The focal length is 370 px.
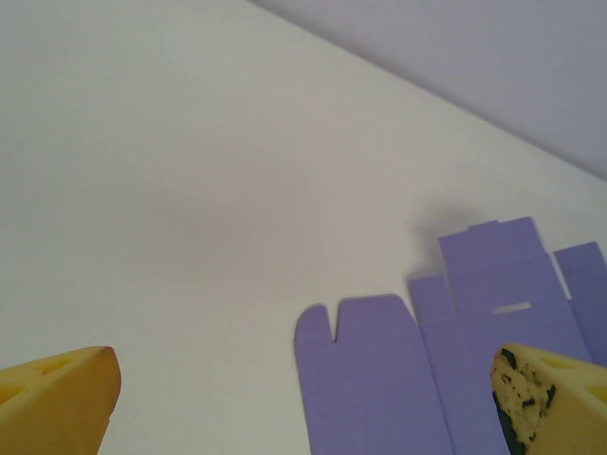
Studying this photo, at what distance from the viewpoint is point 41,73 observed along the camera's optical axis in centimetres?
31.7

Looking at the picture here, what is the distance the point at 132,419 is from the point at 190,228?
5.81 inches

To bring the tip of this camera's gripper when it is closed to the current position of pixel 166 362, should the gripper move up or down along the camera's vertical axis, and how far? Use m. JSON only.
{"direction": "down", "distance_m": 0.064}

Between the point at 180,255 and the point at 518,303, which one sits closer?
the point at 180,255

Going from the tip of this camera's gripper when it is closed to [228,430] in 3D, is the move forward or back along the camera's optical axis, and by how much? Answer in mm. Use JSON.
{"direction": "forward", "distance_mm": 176}

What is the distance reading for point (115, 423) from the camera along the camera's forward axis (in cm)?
24.3

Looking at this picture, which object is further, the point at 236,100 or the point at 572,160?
the point at 572,160

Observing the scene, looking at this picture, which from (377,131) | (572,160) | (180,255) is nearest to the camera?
(180,255)

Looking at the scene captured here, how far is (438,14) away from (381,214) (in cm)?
27.0

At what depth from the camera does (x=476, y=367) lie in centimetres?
37.9

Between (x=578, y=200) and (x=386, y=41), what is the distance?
1.444 feet

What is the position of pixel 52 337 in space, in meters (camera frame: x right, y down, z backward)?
(-0.166, 0.074, -0.247)

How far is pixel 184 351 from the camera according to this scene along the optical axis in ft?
0.91

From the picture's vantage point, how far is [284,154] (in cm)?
39.7

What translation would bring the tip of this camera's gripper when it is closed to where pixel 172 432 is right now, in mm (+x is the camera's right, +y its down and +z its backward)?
(-90, 107, -161)

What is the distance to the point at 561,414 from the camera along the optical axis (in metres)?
0.07

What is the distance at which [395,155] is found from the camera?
474mm

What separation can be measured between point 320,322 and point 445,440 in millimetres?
160

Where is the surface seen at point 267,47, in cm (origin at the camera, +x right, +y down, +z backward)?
(-3.9, -22.0, -45.4)

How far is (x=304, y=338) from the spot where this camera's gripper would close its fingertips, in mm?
239

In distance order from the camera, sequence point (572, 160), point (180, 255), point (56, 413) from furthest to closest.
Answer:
1. point (572, 160)
2. point (180, 255)
3. point (56, 413)

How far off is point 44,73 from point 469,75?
532 millimetres

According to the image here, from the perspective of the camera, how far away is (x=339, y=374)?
32.4 cm

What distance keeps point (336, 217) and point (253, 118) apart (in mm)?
139

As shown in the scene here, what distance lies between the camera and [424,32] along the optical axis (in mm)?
491

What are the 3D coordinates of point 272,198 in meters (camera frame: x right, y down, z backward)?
(-0.027, -0.029, -0.369)

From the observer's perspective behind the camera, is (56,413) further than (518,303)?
No
